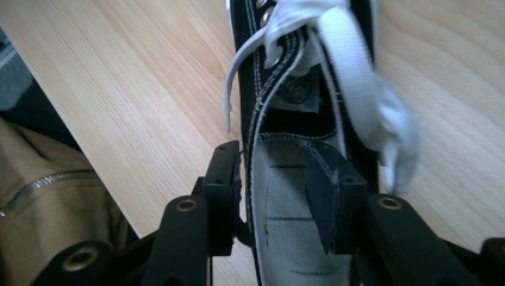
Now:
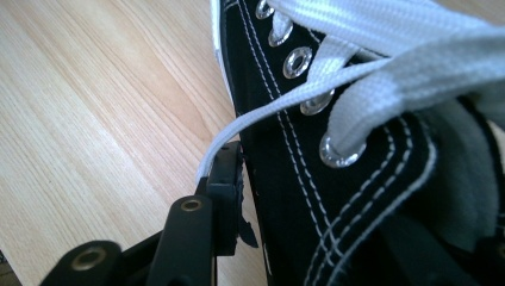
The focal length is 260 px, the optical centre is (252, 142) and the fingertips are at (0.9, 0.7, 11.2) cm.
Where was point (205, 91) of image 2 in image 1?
[221, 42]
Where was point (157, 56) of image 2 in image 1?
[188, 19]
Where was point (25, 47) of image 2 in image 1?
[95, 15]
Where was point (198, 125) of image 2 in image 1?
[216, 68]
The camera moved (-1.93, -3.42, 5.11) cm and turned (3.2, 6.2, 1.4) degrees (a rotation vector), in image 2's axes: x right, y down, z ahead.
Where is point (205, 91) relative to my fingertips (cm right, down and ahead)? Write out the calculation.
In image 1: (221, 42)
Lens distortion: small
With the camera's turn undone = (221, 42) rotated by (-3.2, -6.2, -1.4) degrees = (191, 58)
Parallax in y = 58 - 91 = -33 px
Pixels from centre = 58 - 142 = -84 px
Depth = (focal length * move down - pixels from centre * move ahead) / parallax = (260 * (-3.42) - (-84) * 5.11) / (-33) = (-889.2 - (-429.24)) / (-33) = -459.96 / (-33) = 13.9 cm
Right of the camera = (x - centre x) * depth / focal length = (205 - 252) * 13.9 / 260 = -2.5 cm
Down from the camera = (y - centre y) * depth / focal length = (91 - 142) * 13.9 / 260 = -2.7 cm
From the fingertips = (right, down, depth) - fingertips = (-2.5, -2.7, 13.9) - (0.9, 0.7, 11.2) = (-3.4, -3.4, 2.7) cm
Between the fingers? no
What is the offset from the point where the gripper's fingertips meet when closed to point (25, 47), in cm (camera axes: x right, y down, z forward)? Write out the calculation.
In image 1: (95, 15)
Lens distortion: small
With the camera's turn undone = (95, 15) rotated by (-3.2, -6.2, -1.4) degrees = (55, 28)
Parallax in x = 55 - 25 = 30 px
Pixels from centre = 55 - 252 = -197 px
Depth = (focal length * move right - pixels from centre * move ahead) / parallax = (260 * (-1.93) - (-197) * 5.11) / 30 = (-501.8 - (-1006.67)) / 30 = 504.87 / 30 = 16.8 cm
Right of the camera ~ -14.8 cm
Down from the camera ~ -6.3 cm
From the fingertips = (right, down, depth) - fingertips = (-14.8, -6.3, 16.8) - (0.9, 0.7, 11.2) = (-15.7, -7.0, 5.6) cm
Between the fingers? no
